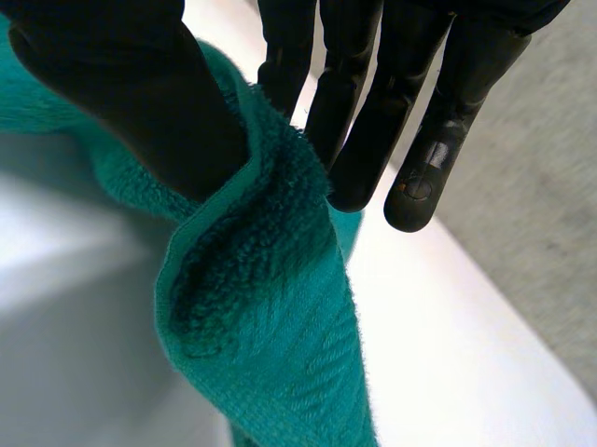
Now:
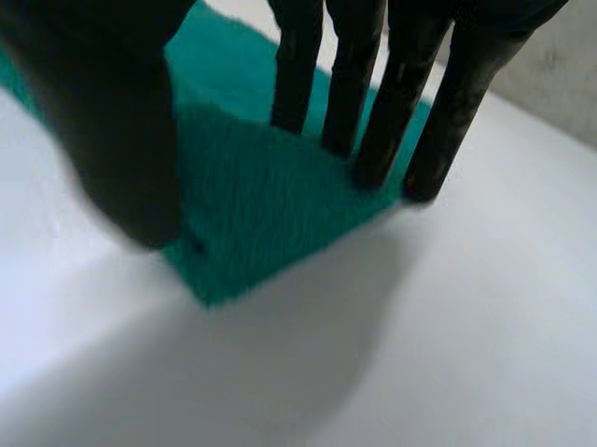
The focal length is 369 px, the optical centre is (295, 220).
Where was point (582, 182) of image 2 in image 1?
[439, 274]
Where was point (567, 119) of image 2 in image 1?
[446, 214]
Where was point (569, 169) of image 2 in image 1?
[433, 261]
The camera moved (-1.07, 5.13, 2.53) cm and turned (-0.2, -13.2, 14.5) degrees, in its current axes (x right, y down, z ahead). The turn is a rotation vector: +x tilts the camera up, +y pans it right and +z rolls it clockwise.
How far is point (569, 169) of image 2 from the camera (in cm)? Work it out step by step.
Match in image 1: (433, 261)
Lens distortion: small
Without the rotation = (433, 261) rotated by (0.2, 13.2, -14.5) degrees = (547, 213)
Disparity in y = 213 - 169 = 44 px
Pixels from centre = 213 - 220 = -7 px
Depth = (focal length * move down - pixels from centre * move ahead) / disparity = (369 * 5.13 - (-7) * 2.53) / 44 = (1892.97 - (-17.71)) / 44 = 1910.68 / 44 = 43.4 cm
